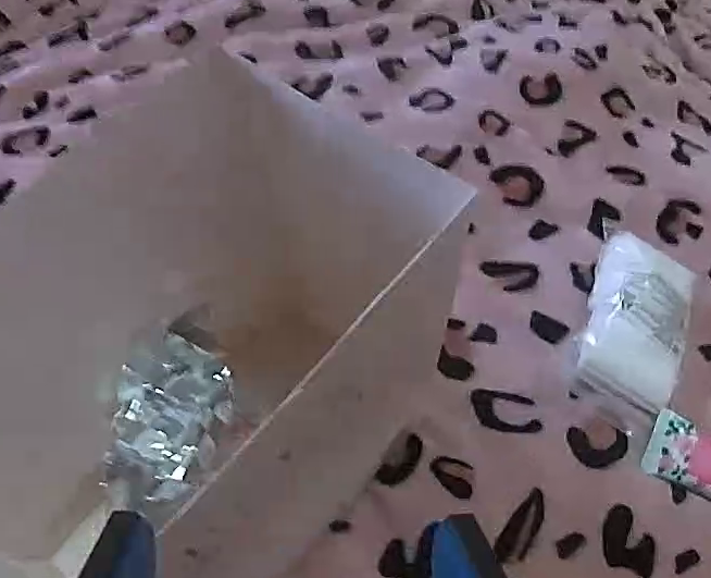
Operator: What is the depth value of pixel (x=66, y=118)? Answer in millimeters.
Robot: 467 mm.
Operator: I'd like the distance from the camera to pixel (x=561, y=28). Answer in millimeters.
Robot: 519 mm.
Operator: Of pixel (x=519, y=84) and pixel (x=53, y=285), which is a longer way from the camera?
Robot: Pixel (x=519, y=84).
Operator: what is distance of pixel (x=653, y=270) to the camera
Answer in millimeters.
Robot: 359 mm.
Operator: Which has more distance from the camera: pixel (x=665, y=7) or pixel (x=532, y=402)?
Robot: Pixel (x=665, y=7).
